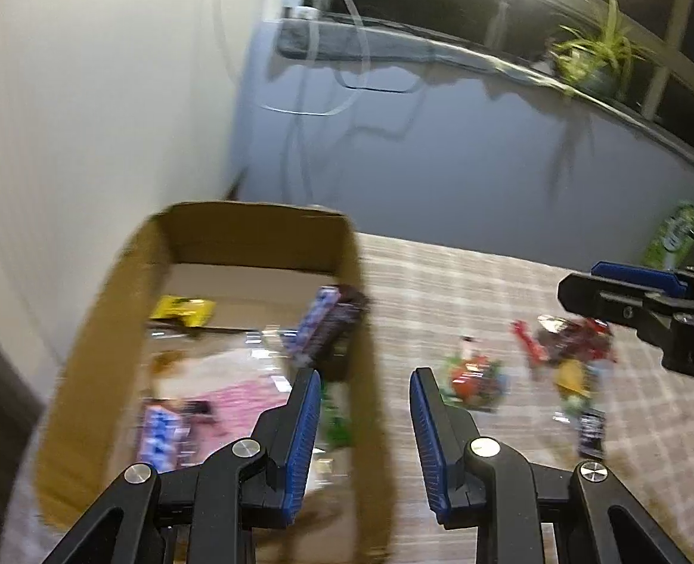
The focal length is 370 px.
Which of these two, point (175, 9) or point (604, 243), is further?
point (604, 243)

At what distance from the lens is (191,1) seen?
30.6 centimetres

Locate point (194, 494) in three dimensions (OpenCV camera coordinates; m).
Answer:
(-0.033, 0.046, 0.065)

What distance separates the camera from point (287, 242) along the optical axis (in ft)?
1.02

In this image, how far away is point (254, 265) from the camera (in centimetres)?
32.0

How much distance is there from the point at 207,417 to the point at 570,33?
1021mm

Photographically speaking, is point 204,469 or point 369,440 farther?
point 369,440

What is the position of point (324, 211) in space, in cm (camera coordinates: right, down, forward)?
(-1.9, -5.7, 29.4)

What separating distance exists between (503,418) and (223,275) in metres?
0.26

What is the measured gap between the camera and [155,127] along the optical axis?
0.34m

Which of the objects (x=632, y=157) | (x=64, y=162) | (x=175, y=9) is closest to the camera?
(x=64, y=162)

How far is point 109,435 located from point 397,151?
71.6 centimetres

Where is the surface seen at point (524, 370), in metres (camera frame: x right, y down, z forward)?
(0.150, 0.075, 0.279)

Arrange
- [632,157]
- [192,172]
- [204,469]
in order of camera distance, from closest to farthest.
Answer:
[204,469] < [192,172] < [632,157]

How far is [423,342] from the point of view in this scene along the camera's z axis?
0.950 ft

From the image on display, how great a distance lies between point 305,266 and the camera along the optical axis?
324 mm

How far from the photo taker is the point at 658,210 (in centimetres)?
74.0

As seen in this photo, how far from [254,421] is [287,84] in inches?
26.11

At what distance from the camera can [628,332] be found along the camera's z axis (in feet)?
1.09

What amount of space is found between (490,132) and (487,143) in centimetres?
2.7

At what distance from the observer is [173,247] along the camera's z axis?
301 millimetres

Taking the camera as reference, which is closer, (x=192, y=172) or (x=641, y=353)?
(x=641, y=353)

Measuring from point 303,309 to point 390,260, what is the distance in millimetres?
112
